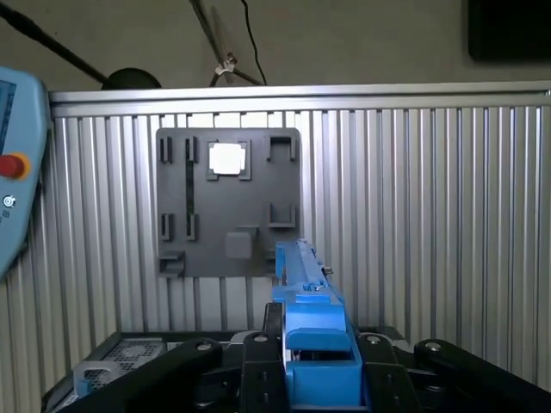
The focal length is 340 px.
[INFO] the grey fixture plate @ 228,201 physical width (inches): 8.2
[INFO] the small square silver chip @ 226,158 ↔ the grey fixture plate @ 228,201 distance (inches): 2.4
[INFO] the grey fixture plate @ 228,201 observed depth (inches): 19.3
